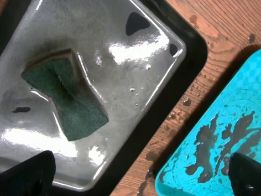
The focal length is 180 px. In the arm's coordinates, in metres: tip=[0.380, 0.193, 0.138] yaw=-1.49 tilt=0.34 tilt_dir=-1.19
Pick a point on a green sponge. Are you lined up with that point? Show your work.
Green sponge: at (67, 99)
Going straight down, the gripper lands at: (105, 86)
Offset right in the image: about -0.042 m
Offset up in the image: about -0.001 m
Image right, in the arm's axes = (cos(yaw), sin(yaw)) = (cos(-1.49), sin(-1.49)) = (0.081, -0.997)
Image up, in the arm's axes = (-sin(yaw), cos(yaw)) = (0.997, 0.081)
Move = offset right * image right + offset up * image up = -0.042 * (0.081, -0.997) + (-0.001) * (0.997, 0.081) = (-0.004, 0.042) m
Target = tip + move = (0.380, 0.193) + (-0.004, 0.042) = (0.376, 0.235) m
Length of the move = sqrt((-0.004)^2 + 0.042^2) = 0.042 m
Lined up (within 0.02 m)? 0.042 >= 0.02, so no
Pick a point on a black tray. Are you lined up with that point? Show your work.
Black tray: at (186, 68)
Going straight down, the gripper lands at: (105, 86)
Offset right in the image: about 0.101 m
Offset up in the image: about 0.019 m
Image right, in the arm's axes = (cos(yaw), sin(yaw)) = (cos(-1.49), sin(-1.49)) = (0.081, -0.997)
Image up, in the arm's axes = (-sin(yaw), cos(yaw)) = (0.997, 0.081)
Move = offset right * image right + offset up * image up = 0.101 * (0.081, -0.997) + 0.019 * (0.997, 0.081) = (0.027, -0.099) m
Target = tip + move = (0.380, 0.193) + (0.027, -0.099) = (0.407, 0.094) m
Length of the move = sqrt(0.027^2 + (-0.099)^2) = 0.103 m
Lined up (within 0.02 m)? 0.103 >= 0.02, so no
